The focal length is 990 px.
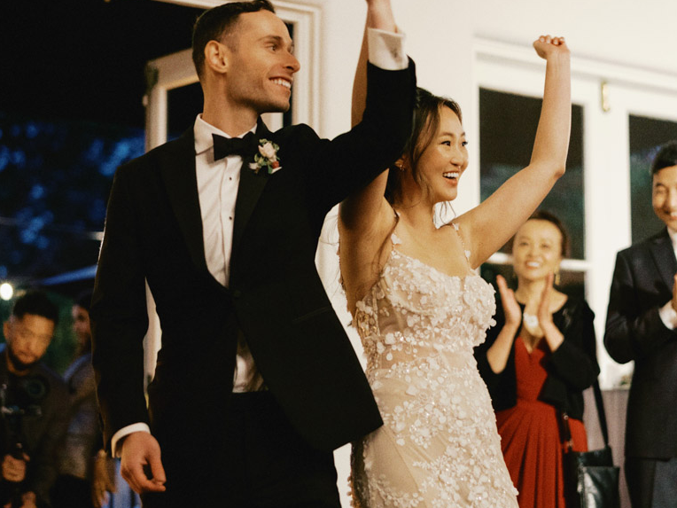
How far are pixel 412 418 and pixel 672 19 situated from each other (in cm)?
354

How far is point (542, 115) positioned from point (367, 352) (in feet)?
2.42

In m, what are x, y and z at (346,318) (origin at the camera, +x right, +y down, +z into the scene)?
(0.04, 0.26, 4.05)

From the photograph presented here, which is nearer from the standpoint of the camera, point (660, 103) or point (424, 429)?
point (424, 429)

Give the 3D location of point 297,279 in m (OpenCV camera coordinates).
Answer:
(-0.08, 0.05, 2.06)

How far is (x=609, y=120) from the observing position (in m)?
4.96

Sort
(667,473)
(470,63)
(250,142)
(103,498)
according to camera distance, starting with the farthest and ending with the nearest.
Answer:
(103,498) > (470,63) > (667,473) > (250,142)

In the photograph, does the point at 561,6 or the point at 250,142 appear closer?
the point at 250,142

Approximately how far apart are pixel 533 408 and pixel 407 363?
5.20ft

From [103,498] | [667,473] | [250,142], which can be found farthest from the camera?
[103,498]

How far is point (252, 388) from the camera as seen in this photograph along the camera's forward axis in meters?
1.99

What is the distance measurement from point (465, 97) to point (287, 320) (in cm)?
259

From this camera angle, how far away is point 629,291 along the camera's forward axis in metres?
3.94

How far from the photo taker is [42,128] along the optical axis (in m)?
9.38

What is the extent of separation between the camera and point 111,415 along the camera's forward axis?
2.03 metres

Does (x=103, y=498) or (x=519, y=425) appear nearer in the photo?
(x=519, y=425)

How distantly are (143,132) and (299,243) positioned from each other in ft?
26.8

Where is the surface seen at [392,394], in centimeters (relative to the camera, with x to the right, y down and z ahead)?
(12, 32, 226)

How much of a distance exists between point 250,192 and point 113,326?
39 cm

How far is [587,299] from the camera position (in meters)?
4.83

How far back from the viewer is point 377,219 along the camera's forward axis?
232cm

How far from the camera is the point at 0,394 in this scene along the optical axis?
209 inches

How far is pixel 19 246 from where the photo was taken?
353 inches
